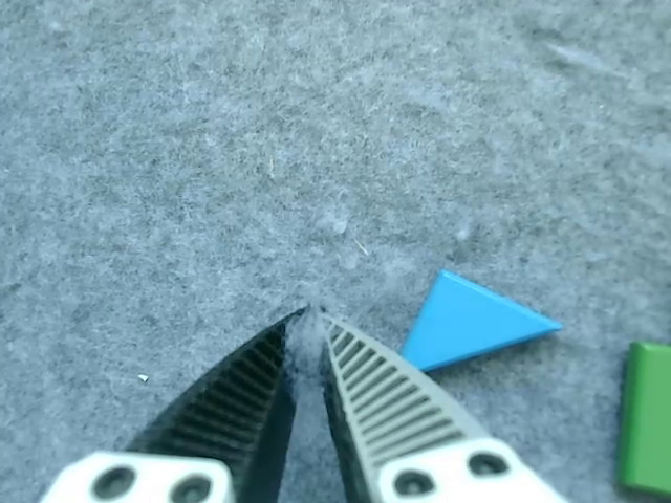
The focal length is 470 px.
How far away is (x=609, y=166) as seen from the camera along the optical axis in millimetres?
134

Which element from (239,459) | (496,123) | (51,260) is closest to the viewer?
(239,459)

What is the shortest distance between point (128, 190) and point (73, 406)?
2.89 inches

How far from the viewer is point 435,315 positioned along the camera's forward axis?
5.02 inches

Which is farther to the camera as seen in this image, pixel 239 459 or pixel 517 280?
pixel 517 280

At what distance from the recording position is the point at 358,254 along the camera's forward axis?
14.4 centimetres

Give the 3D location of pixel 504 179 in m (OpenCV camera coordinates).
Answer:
(0.050, -0.022, 0.139)

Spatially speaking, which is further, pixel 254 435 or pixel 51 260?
pixel 51 260

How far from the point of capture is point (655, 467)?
112mm

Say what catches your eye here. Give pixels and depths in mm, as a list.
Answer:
- green square (649, 420): 114 mm
- light blue triangle (471, 324): 125 mm

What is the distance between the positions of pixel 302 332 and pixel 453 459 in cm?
6.0

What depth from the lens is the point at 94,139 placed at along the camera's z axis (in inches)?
6.70

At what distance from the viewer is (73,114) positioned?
0.174 m

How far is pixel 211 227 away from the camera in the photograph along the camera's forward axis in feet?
0.510

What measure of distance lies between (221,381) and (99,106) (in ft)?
0.403

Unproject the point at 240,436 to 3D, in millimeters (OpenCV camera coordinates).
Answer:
(-18, 34, 90)

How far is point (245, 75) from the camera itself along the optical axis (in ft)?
0.531

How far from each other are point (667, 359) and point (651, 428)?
0.055ft
